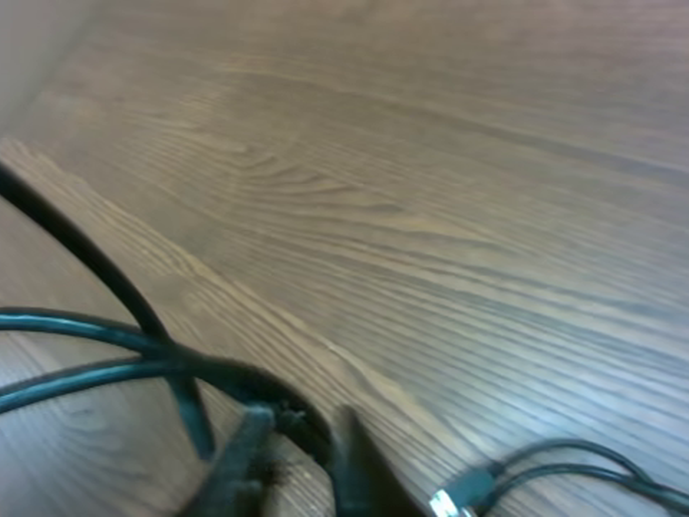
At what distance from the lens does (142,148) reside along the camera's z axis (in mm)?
533

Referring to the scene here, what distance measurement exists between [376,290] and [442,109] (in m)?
0.168

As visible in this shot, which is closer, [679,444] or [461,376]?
[679,444]

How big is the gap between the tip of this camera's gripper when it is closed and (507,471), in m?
0.225

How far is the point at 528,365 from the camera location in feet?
0.966

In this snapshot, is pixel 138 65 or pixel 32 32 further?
pixel 32 32

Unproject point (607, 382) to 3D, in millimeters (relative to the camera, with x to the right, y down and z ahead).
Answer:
(151, 71, 277)

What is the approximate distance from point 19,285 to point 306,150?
0.375 m

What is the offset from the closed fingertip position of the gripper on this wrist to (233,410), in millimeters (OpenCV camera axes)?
(-79, 82, 259)

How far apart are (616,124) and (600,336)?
0.156 meters

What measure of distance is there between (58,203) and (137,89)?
0.587 ft

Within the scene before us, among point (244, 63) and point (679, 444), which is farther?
point (244, 63)

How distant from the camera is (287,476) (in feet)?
1.043

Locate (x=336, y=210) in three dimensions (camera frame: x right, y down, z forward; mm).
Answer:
(-7, -41, 396)

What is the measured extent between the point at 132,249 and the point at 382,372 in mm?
298

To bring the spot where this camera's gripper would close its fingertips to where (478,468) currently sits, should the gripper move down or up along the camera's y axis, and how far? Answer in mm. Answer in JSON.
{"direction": "down", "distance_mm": 90}

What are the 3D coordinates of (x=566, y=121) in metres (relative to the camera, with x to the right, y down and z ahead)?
(0.164, -0.102, 0.355)

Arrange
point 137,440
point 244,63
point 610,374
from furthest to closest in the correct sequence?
point 244,63 > point 137,440 > point 610,374

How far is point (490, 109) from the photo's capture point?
0.382m

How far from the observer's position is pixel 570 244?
0.316 m

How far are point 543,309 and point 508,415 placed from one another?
71mm

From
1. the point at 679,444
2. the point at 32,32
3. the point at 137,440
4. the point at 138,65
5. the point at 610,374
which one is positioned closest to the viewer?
the point at 679,444

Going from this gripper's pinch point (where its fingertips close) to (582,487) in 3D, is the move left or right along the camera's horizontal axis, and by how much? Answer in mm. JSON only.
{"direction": "right", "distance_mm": 135}

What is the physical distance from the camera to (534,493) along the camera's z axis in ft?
0.875

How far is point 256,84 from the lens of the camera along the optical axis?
0.505 metres

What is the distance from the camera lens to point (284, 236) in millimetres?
403

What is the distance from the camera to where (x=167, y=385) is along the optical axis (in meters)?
0.382
